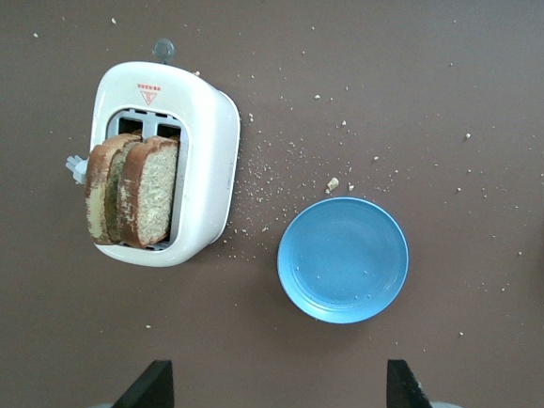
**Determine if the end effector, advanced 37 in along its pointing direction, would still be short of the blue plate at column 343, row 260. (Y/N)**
N.

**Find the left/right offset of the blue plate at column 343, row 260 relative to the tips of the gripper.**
Just about 7.1 cm to the right.

